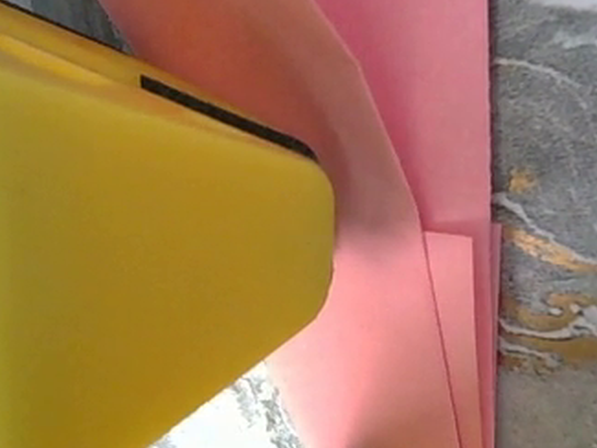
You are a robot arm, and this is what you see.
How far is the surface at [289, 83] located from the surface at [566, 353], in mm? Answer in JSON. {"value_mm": 45}
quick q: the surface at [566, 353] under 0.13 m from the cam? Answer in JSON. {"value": true}
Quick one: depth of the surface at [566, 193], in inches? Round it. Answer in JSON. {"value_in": 3}
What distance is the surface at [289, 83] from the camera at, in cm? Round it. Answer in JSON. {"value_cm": 9}
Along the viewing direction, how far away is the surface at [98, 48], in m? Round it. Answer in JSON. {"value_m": 0.09}
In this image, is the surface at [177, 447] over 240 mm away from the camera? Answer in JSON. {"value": false}
